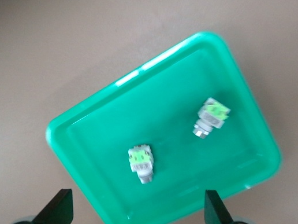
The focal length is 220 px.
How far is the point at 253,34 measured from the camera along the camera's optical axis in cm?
34.0

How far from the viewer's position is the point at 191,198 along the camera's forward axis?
0.403 meters

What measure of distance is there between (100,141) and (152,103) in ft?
0.391

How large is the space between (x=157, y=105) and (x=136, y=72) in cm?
7.1

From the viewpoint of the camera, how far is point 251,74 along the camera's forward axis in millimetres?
355

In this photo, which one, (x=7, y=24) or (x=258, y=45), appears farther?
(x=7, y=24)

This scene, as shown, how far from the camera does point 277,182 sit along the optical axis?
0.395m

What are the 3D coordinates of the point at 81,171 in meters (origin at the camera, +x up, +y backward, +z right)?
(-0.106, -0.401, -0.121)

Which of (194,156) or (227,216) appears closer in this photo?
(227,216)

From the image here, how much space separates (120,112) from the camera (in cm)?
39.1

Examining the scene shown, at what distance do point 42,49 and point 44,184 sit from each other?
256mm

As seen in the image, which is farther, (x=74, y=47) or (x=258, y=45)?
(x=74, y=47)

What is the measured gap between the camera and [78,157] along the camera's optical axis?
0.408m

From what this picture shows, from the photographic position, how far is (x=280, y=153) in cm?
38.2

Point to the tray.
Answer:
[94,137]

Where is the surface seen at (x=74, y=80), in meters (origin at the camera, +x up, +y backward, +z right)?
(0.053, -0.385, -0.128)

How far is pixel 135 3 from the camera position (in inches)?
13.62

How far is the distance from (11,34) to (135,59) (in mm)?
214
